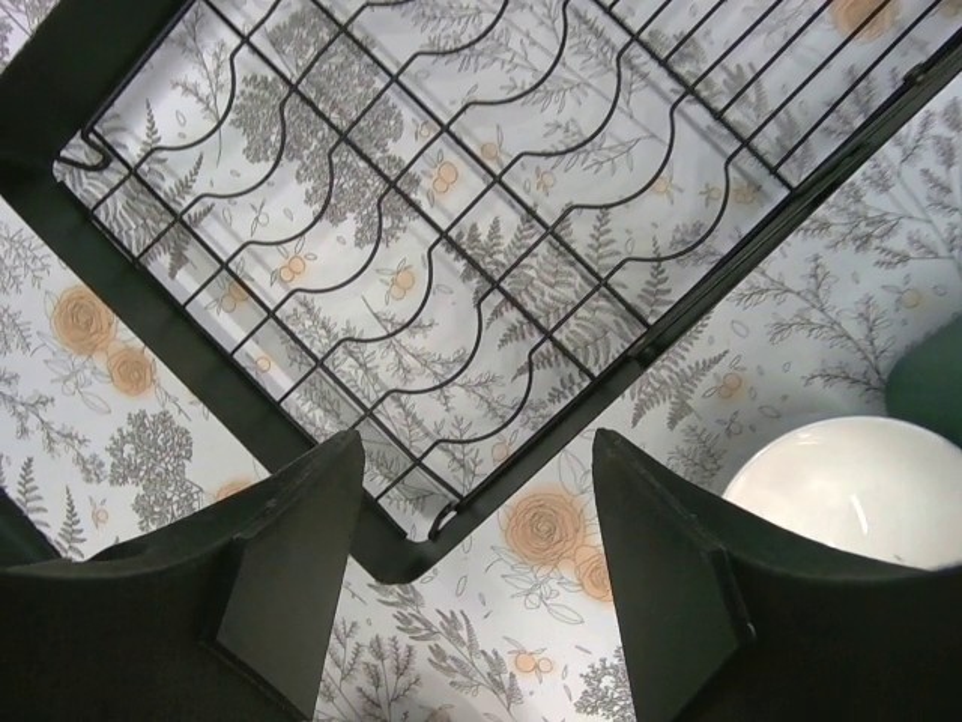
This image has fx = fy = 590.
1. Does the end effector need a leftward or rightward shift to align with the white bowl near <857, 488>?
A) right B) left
A
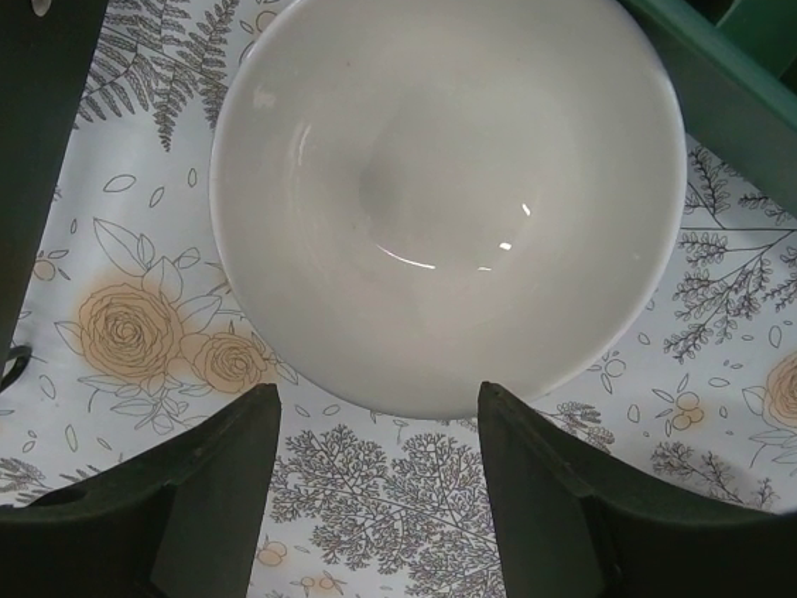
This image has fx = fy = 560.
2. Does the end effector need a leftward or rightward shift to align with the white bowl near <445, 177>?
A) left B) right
B
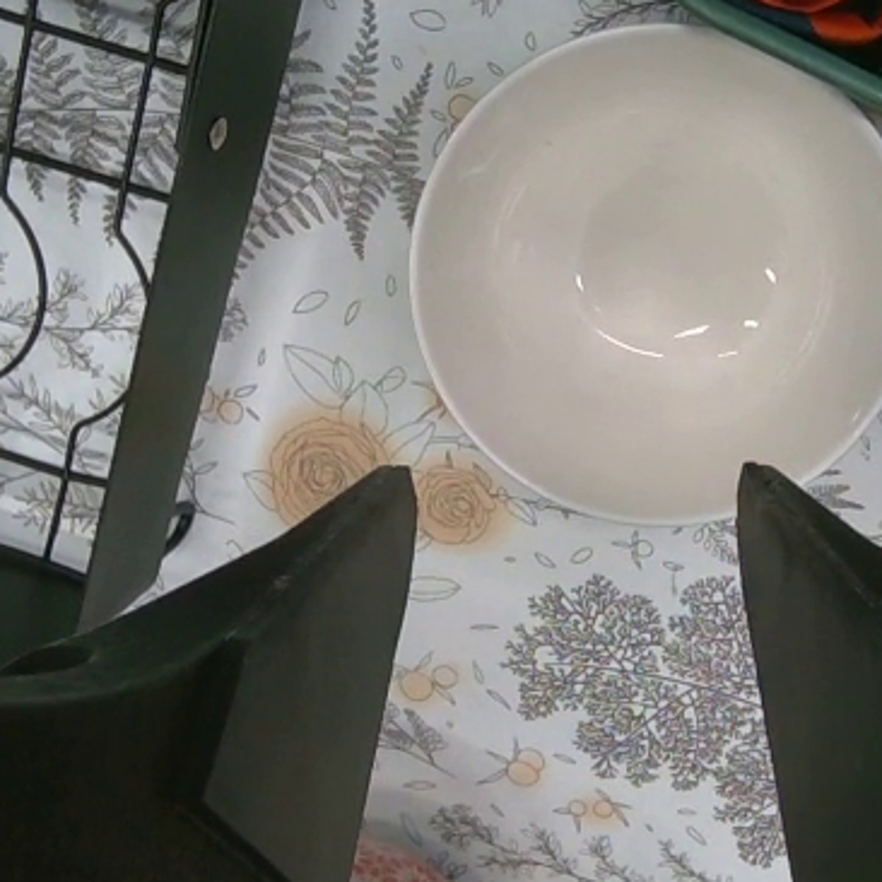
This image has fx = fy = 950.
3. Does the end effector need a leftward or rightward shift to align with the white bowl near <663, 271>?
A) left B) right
B
